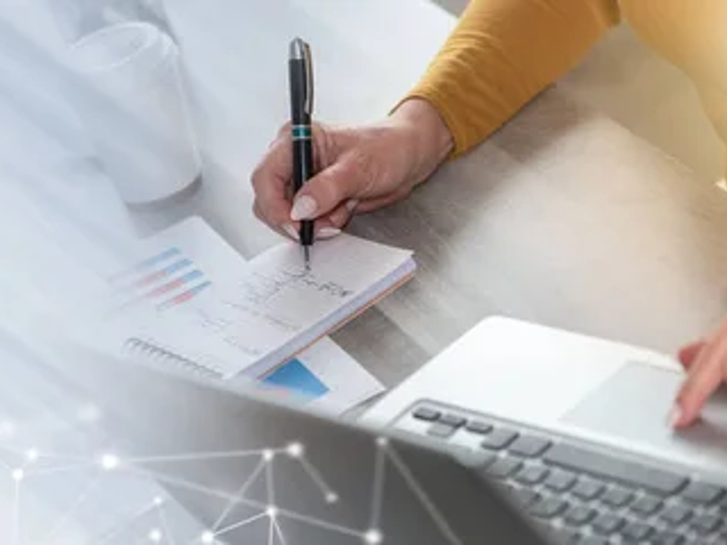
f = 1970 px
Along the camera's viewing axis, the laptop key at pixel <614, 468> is 954mm out.
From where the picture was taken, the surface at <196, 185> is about 1258mm away.
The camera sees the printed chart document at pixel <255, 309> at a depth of 1142mm.
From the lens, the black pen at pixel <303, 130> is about 1204mm away.
